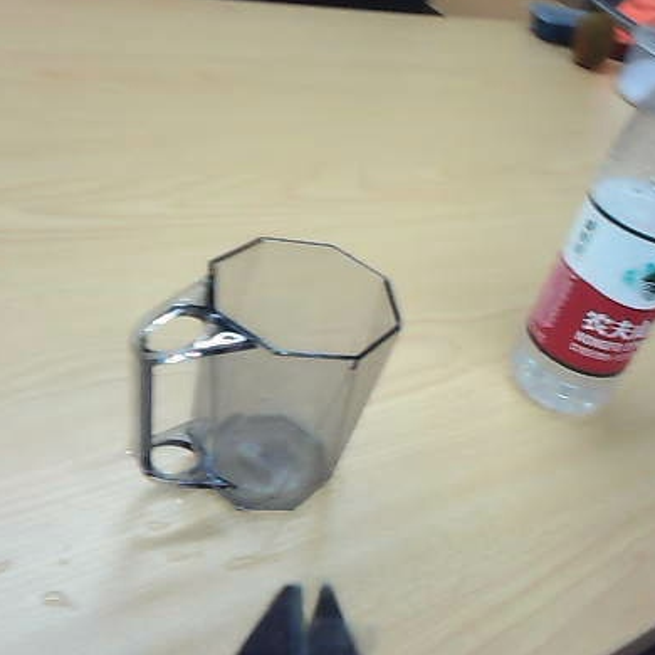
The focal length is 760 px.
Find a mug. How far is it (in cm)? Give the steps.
Pixel: (303, 321)
Endpoints: (198, 485), (307, 242)
Apparent size = sqrt((307 - 198)^2 + (485 - 242)^2) = 266 px
True size ≈ 11.9 cm
Distance from the camera = focal length * true size / apparent size = 760 * 11.9 / 266 = 34.0 cm
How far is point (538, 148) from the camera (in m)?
0.791
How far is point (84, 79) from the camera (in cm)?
66.2
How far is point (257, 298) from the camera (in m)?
0.341
